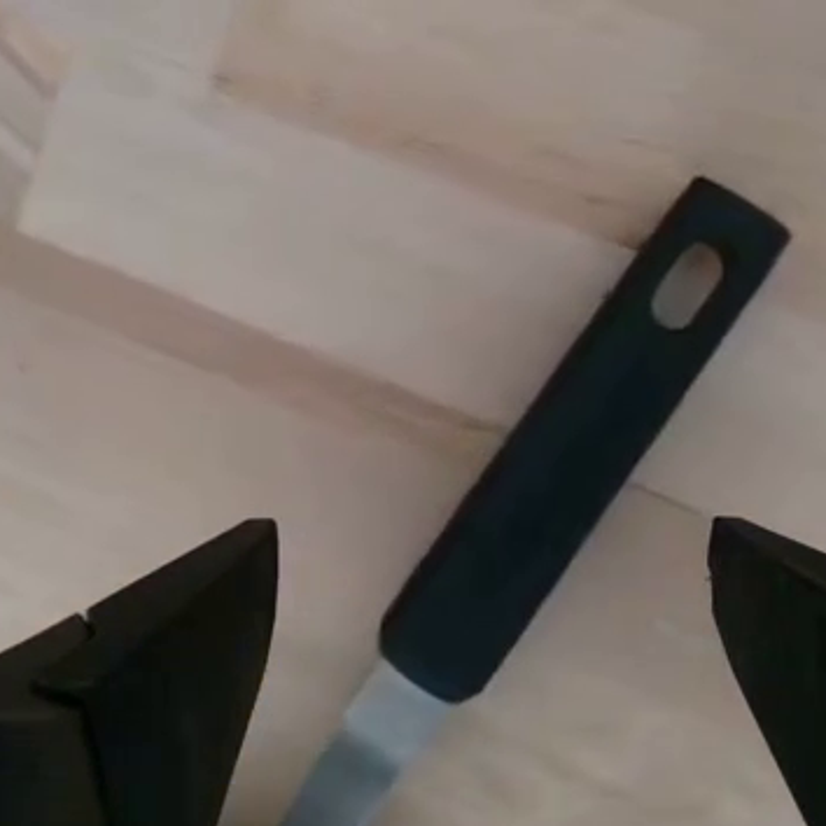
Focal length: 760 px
> What gripper opening do I need for the handle at [575, 470]? [cm] Reply in plain English.
About 2.3 centimeters, judging by the image.
> Compute the depth of the handle at [575, 470] in camera coordinates. [cm] Reply in plain English.
Maybe 15.2 centimeters.
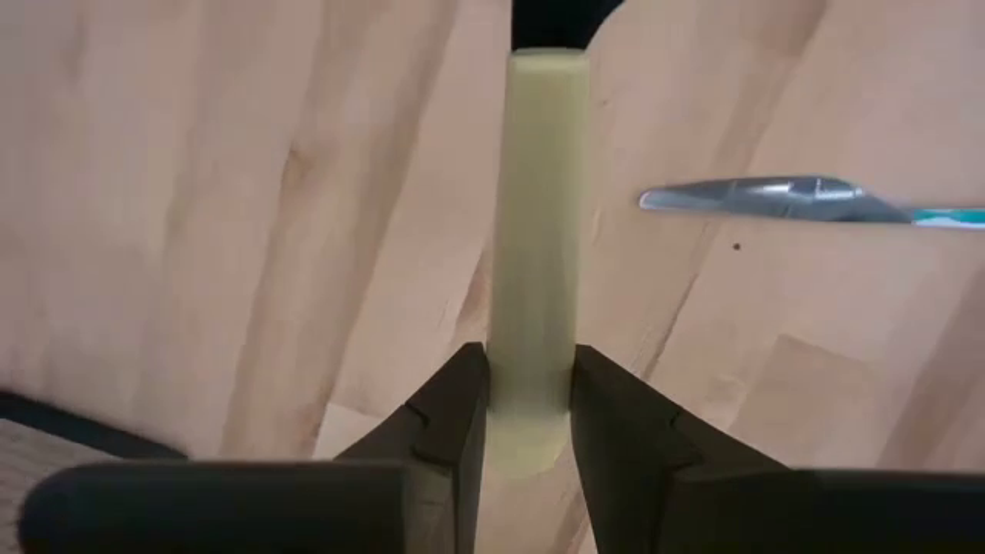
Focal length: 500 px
> What gripper opening do I need for the cream handle at [537, 310]? [cm] Reply in plain English.
About 1.5 centimeters, judging by the image.
> Compute the depth of the cream handle at [537, 310] in camera coordinates. [cm] Reply in plain English.
Maybe 9.1 centimeters.
